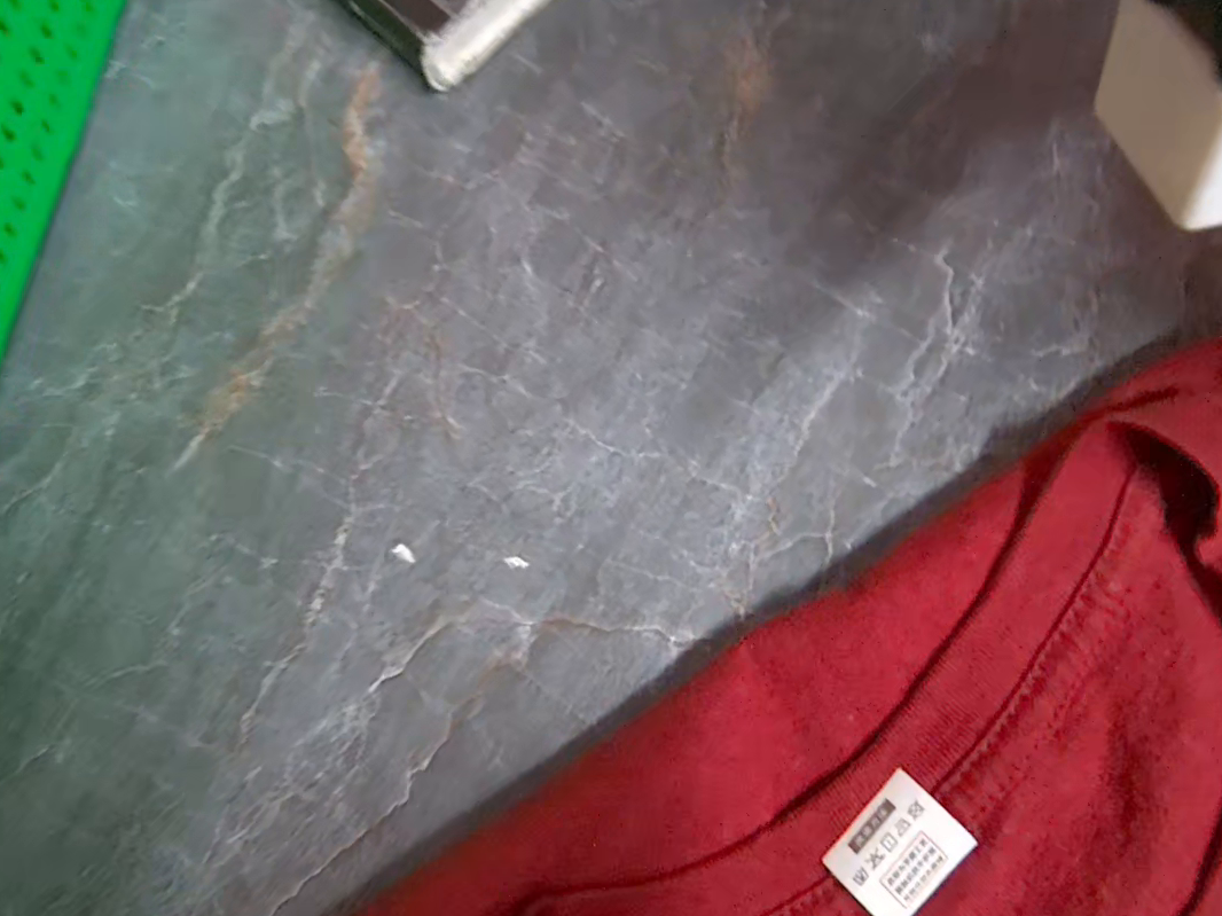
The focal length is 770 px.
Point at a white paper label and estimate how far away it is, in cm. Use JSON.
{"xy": [898, 851], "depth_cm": 16.1}
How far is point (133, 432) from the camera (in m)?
0.207
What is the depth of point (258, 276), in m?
0.215
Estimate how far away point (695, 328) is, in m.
0.203
